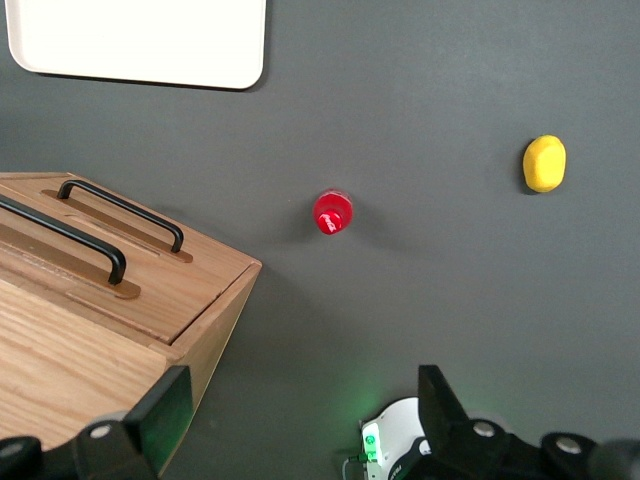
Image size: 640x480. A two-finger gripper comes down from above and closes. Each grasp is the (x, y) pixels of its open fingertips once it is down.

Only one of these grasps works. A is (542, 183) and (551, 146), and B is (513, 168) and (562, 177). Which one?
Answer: B

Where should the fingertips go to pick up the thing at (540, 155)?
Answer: [[534, 194], [546, 133]]

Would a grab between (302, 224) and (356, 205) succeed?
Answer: Yes

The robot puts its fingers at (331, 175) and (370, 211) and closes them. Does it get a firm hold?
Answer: No

